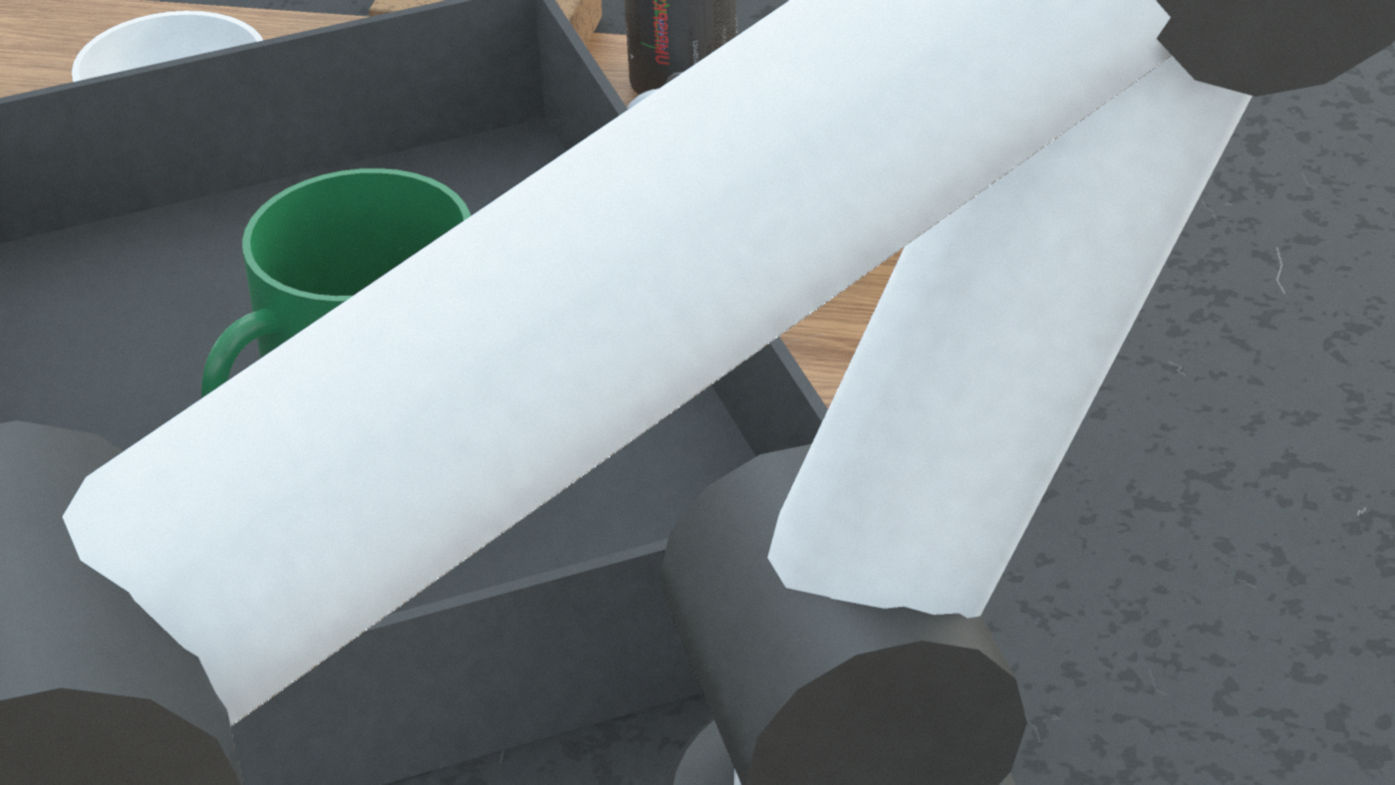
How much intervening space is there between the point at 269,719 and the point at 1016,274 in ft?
1.096

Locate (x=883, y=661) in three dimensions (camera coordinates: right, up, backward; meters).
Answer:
(0.057, -0.083, -0.909)

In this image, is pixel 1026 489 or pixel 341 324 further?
pixel 1026 489

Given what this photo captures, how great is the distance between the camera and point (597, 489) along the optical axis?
1196mm

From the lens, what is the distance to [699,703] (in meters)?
1.103

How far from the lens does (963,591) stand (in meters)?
0.924

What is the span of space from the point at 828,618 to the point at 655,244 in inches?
8.36

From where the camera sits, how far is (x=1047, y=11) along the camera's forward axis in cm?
77.5

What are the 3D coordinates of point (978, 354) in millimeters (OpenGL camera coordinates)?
(83, 11, -876)

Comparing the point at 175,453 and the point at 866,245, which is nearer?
the point at 175,453

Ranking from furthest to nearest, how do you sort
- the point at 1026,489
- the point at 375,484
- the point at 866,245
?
the point at 1026,489 > the point at 866,245 > the point at 375,484

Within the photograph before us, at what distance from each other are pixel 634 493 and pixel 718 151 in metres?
0.453

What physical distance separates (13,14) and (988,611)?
2.161 ft

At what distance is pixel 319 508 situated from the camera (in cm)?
71.8

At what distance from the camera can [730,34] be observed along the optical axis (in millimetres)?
1407

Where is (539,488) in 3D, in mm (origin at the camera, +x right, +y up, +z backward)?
(-40, -24, -749)

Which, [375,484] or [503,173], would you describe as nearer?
[375,484]

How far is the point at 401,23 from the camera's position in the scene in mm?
1357

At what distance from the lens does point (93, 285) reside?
1.321m

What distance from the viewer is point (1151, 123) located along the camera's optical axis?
2.736 ft

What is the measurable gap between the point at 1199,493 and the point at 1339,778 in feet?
0.532

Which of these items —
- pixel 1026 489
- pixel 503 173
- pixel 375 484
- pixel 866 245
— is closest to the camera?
pixel 375 484

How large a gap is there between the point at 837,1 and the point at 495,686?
37.4 centimetres
